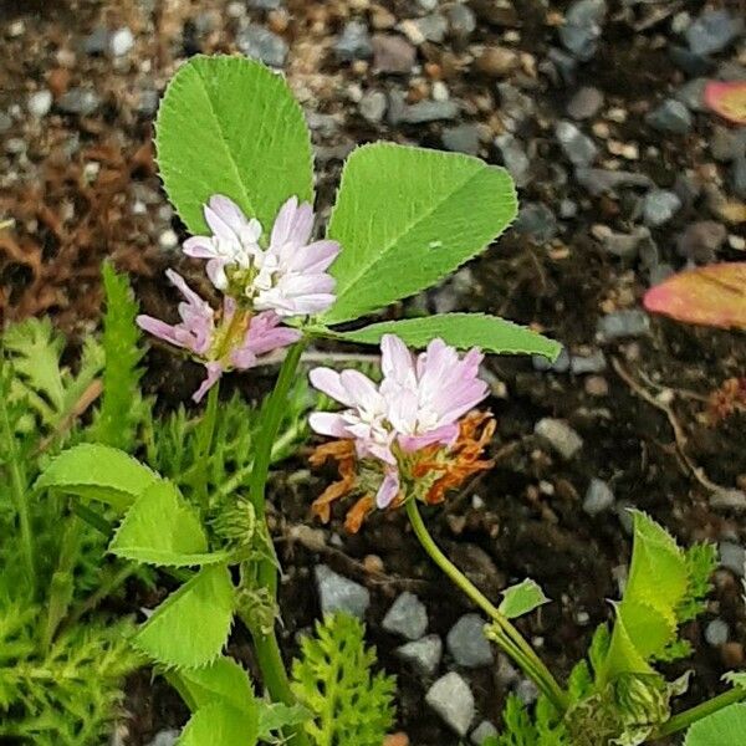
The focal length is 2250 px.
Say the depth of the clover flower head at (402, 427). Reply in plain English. That's 171 mm.
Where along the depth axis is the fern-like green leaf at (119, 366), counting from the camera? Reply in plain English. The fern-like green leaf at (119, 366) sits about 195 mm away.
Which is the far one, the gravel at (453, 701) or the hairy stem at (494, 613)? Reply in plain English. The gravel is the farther one.
